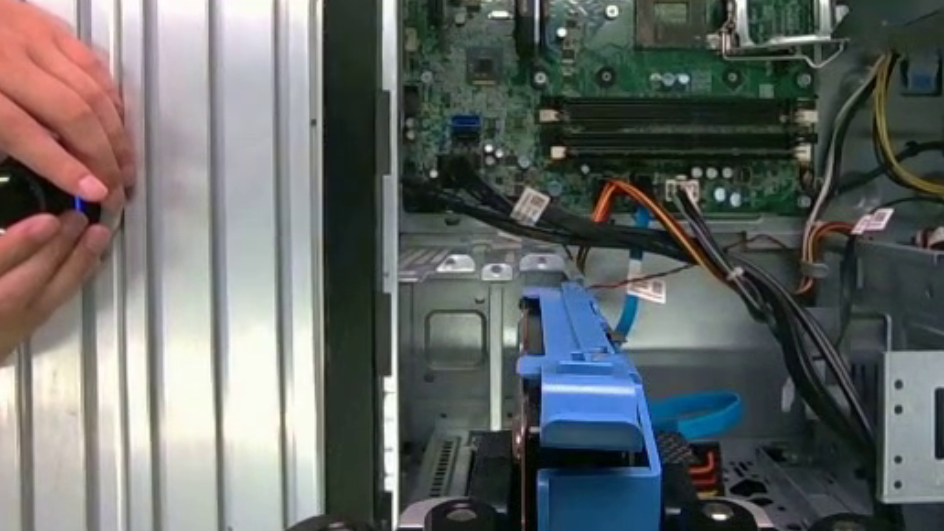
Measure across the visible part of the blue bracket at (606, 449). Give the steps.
True size ≈ 2.1 cm
Endpoints: (540, 455), (655, 445)
Apparent size = √((655 − 540)² + (455 − 445)²) = 115 px
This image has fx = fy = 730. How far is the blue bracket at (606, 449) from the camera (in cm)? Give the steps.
Distance from the camera = focal length × true size / apparent size = 730 × 2.1 / 115 = 13.3 cm
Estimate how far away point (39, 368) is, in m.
0.440
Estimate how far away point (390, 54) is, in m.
0.277
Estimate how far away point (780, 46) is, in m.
0.419
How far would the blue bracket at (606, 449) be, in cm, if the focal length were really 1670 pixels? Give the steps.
Distance from the camera = focal length × true size / apparent size = 1670 × 2.1 / 115 = 30.5 cm
